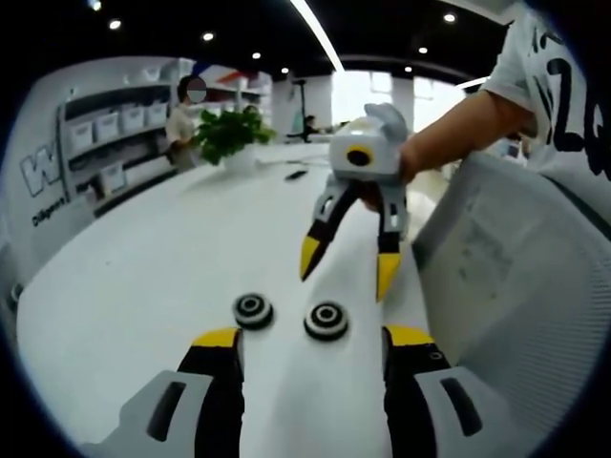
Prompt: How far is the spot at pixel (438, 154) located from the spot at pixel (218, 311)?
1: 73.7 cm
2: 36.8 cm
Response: 2

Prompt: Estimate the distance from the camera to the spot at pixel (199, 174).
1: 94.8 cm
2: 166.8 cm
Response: 1

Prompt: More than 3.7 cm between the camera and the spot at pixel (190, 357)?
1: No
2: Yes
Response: 2

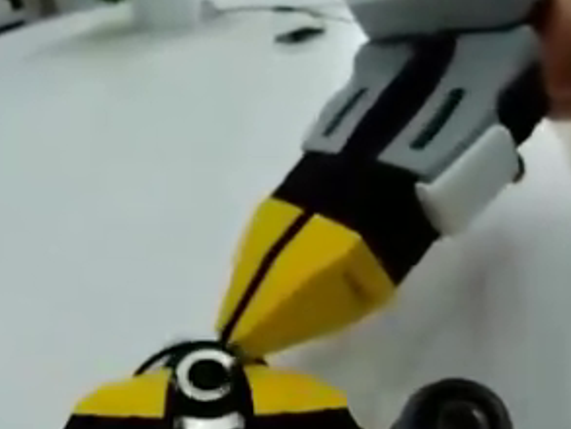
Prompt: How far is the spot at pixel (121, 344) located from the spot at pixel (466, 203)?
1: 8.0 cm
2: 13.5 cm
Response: 2

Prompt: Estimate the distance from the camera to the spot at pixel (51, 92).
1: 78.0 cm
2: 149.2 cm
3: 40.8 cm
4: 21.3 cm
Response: 3

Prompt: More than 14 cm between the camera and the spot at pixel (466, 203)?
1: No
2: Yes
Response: 1

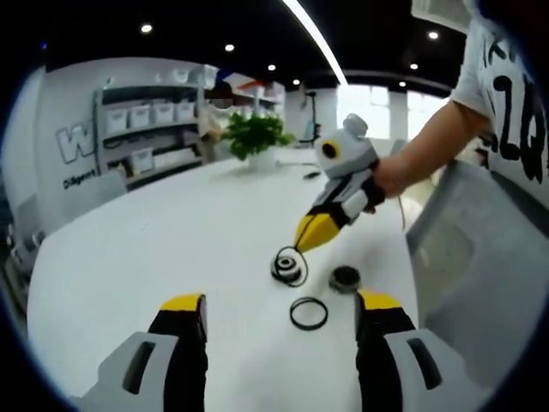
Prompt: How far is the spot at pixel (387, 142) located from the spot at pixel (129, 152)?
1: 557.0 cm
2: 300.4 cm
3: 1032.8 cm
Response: 1

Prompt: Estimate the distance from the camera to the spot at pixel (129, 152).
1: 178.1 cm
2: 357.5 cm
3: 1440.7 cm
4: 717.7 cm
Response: 1

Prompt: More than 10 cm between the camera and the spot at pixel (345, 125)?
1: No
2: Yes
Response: 2

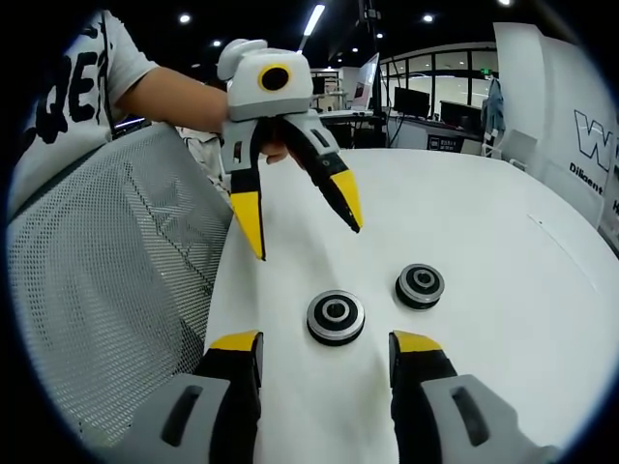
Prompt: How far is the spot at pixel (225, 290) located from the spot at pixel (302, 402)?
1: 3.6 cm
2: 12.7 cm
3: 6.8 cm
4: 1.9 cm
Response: 2

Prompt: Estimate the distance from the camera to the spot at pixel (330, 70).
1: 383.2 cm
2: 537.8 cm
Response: 1

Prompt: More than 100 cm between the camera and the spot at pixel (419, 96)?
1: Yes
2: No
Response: 1

